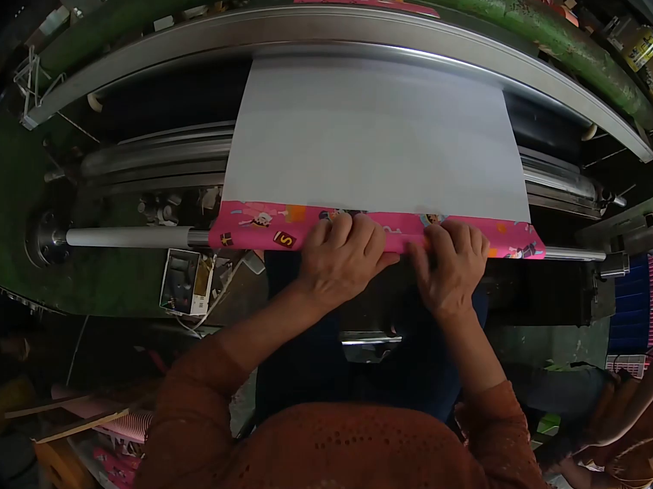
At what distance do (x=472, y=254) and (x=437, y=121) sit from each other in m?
0.21

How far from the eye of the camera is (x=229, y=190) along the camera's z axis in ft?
1.08

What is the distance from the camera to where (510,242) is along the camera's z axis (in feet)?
1.01

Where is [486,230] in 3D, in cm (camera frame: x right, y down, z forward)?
(22.6, -2.1, 32.4)

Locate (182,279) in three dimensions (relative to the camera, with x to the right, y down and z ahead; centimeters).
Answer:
(-49.3, 11.6, 80.0)

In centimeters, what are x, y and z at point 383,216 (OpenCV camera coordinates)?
(7.1, -3.5, 32.9)

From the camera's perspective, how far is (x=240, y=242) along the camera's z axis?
293 mm

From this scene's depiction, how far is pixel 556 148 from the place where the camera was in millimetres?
406

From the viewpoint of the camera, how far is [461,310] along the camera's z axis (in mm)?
285

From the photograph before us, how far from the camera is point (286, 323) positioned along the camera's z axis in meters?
0.30

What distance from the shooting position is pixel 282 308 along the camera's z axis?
30.7cm

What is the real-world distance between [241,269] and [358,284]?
724 mm

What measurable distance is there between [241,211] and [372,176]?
0.573 ft

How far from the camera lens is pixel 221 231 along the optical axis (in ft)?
0.97

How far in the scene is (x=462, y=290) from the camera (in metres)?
0.28

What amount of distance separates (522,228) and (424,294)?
0.21m
